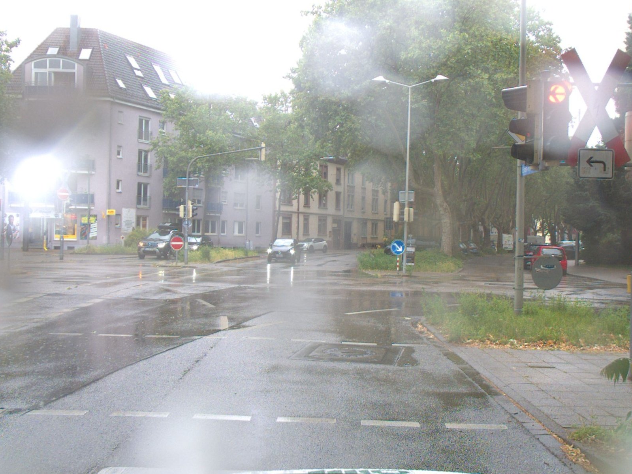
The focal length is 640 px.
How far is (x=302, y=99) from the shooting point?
3537cm

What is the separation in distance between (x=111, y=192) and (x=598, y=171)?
166 feet

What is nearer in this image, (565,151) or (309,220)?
(565,151)

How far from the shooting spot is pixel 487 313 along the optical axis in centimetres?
1049

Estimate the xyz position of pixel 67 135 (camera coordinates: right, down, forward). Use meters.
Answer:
(-20.20, -7.88, 52.02)

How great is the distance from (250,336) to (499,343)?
11.8 feet

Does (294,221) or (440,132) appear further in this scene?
(294,221)

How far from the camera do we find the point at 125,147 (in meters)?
54.3

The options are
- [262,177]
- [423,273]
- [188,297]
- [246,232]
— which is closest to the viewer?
[423,273]

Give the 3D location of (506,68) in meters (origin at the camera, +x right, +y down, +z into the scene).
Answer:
(2.14, -1.80, 7.11)

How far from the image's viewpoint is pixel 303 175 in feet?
222

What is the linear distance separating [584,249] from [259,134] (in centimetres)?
2841

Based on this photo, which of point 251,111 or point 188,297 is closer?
point 188,297

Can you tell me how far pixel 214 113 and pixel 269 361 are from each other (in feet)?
151

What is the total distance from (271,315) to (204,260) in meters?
24.2

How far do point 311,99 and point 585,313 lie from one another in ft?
83.3

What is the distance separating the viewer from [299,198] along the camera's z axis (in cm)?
7750

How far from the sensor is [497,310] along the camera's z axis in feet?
35.3

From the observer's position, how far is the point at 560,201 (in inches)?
282

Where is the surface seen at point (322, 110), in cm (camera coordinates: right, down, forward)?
(39, -704, 3720)

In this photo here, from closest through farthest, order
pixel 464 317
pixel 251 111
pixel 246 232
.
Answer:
pixel 464 317
pixel 251 111
pixel 246 232

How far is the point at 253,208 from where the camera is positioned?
6981 centimetres

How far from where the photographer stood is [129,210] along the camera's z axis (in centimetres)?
5491
